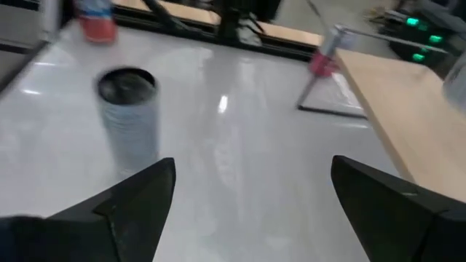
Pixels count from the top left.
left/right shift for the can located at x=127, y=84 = 4.3 inches to the left
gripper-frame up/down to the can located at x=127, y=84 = 0.7 inches up
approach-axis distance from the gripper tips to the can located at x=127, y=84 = 4.8 inches
